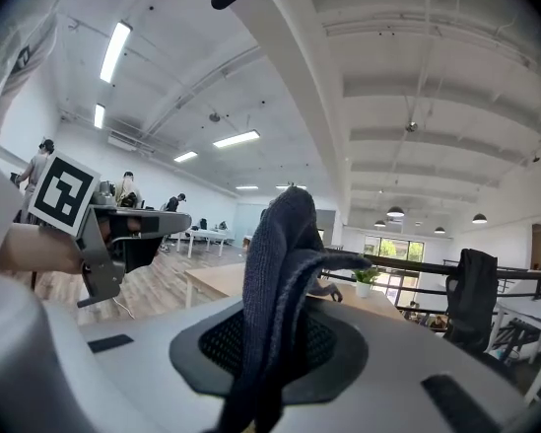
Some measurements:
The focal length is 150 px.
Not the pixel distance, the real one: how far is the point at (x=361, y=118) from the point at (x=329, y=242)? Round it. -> 4.3 m
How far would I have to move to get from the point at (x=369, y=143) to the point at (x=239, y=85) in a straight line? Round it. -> 3.3 m
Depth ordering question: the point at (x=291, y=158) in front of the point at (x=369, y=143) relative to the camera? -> nope
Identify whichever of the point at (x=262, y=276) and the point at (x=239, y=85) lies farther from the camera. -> the point at (x=239, y=85)
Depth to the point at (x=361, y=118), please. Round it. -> 2.6 m
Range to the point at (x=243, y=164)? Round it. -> 5.6 m
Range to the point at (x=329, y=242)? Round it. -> 5.5 m
